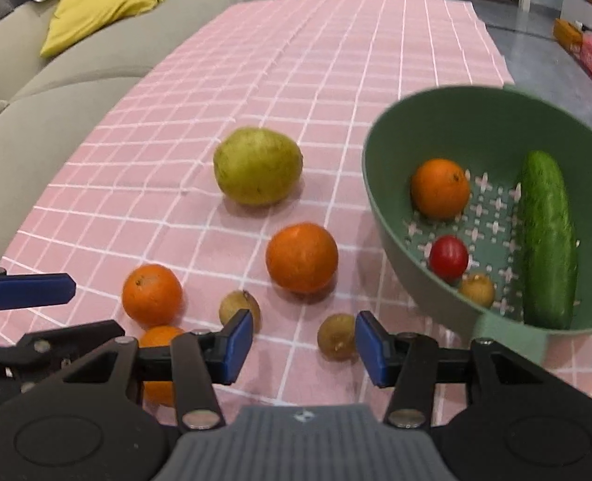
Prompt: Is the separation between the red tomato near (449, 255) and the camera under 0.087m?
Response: no

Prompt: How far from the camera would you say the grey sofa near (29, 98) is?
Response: Roughly 63.3cm.

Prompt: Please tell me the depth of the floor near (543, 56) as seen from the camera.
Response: That's 124.8cm.

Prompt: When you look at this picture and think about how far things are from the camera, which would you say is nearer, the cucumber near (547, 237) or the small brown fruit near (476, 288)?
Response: The cucumber is nearer.

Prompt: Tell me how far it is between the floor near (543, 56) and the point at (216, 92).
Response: About 173.3cm.

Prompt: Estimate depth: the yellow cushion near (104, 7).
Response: 84.8cm from the camera.

